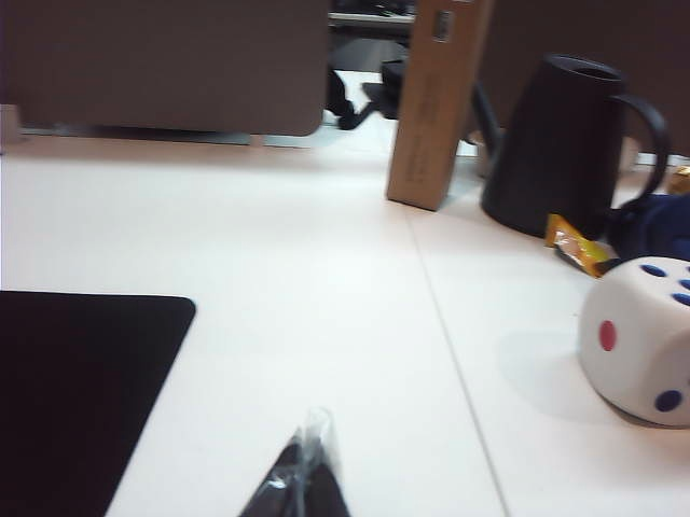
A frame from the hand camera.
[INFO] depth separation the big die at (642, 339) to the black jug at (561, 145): 212 mm
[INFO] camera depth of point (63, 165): 632 mm
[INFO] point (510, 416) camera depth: 310 mm
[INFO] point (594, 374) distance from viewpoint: 336 mm
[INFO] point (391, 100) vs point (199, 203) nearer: point (199, 203)
